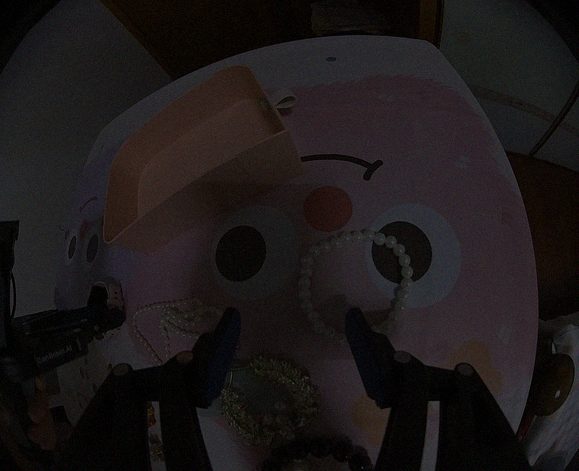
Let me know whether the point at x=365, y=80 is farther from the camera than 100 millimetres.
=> Yes
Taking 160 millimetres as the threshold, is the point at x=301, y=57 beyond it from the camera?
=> Yes
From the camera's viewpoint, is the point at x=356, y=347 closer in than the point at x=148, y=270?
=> Yes
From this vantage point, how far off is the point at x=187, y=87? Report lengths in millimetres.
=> 270
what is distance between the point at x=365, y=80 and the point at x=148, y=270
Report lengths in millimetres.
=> 282
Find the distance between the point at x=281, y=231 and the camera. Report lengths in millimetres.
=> 159
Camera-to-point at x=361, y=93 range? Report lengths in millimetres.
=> 182
